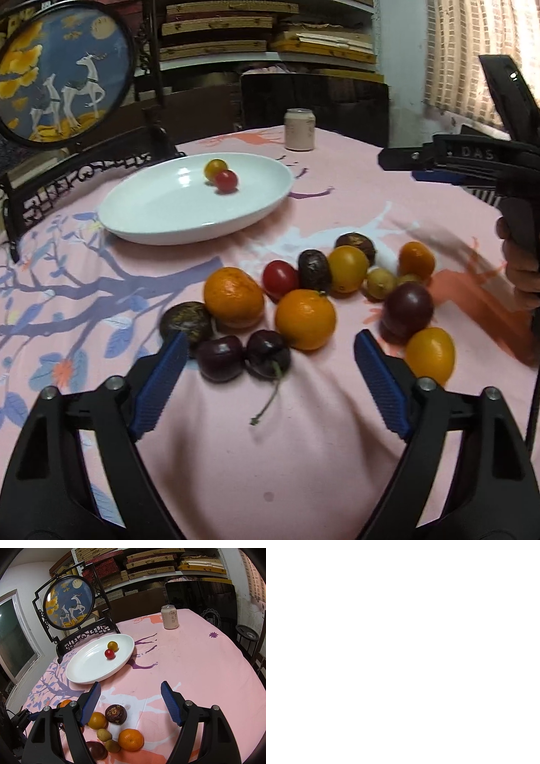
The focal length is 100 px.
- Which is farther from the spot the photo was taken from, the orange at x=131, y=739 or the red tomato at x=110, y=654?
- The red tomato
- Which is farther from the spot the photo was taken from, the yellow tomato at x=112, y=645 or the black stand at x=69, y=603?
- The black stand
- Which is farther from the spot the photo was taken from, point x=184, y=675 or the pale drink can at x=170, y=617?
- The pale drink can at x=170, y=617
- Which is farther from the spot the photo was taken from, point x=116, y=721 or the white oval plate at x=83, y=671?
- The white oval plate at x=83, y=671
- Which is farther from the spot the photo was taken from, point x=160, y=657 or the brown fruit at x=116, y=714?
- Point x=160, y=657
